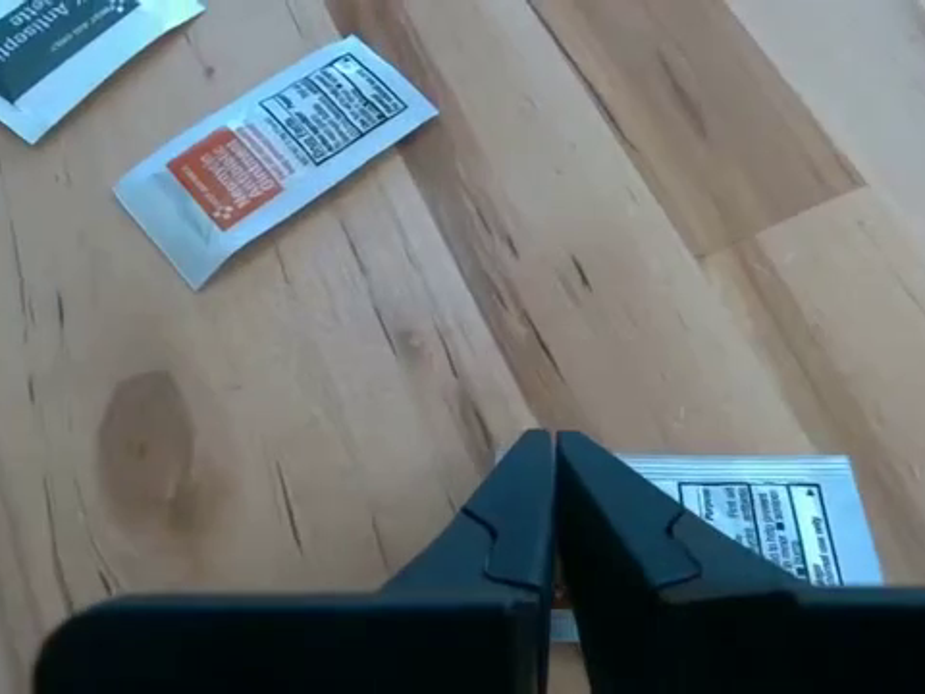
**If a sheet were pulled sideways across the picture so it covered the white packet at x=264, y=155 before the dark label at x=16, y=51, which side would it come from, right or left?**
right

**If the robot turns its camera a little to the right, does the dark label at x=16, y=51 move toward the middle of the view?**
no

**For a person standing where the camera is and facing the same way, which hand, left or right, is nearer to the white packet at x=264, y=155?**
left

